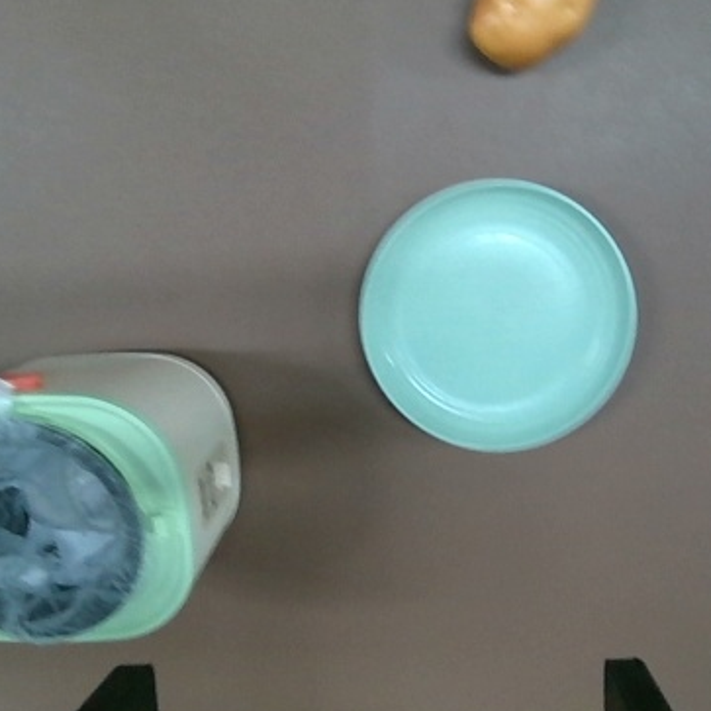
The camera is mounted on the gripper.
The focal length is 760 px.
- Q: how far are the fingertips from the green plate at (498, 294), in centimetres? Number only.
= 43.1
